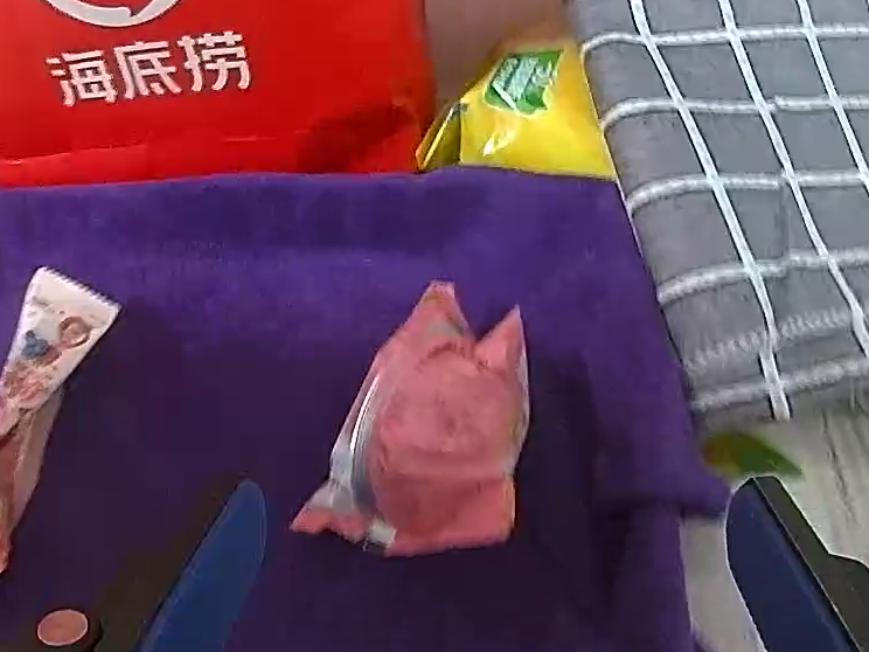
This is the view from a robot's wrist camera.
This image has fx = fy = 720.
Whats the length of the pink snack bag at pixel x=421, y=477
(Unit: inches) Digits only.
2.8
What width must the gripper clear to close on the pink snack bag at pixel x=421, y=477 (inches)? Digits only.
2.0
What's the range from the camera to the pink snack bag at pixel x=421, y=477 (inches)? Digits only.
7.6
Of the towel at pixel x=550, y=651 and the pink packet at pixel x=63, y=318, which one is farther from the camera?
pink packet
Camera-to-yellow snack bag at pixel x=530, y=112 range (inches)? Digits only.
11.9
